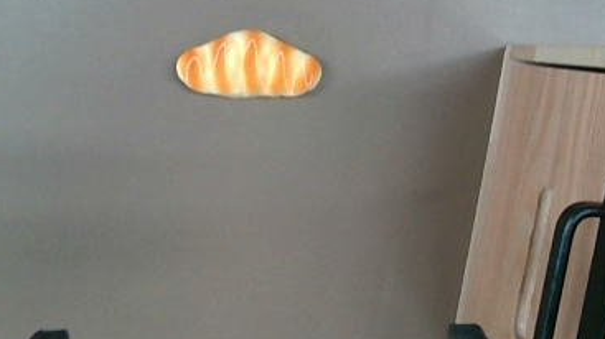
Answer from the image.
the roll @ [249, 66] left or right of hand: Left
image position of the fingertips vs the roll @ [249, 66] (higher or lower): Lower
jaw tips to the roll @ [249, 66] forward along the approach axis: 44 centimetres
